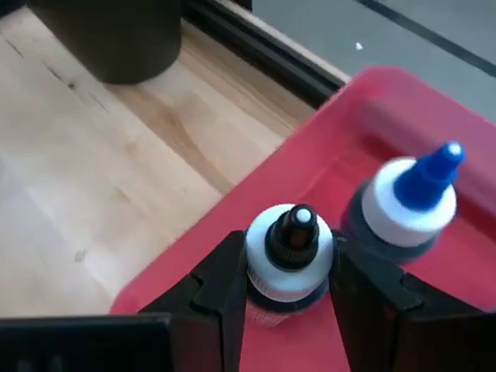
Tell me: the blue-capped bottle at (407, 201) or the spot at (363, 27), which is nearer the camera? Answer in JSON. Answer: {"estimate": "blue-capped bottle at (407, 201)"}
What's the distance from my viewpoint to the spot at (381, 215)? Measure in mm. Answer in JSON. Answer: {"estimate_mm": 109}
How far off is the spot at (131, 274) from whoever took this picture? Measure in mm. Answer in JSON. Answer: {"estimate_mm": 196}
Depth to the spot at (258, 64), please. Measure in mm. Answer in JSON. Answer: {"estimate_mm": 262}
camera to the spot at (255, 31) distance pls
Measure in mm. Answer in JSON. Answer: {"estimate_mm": 261}
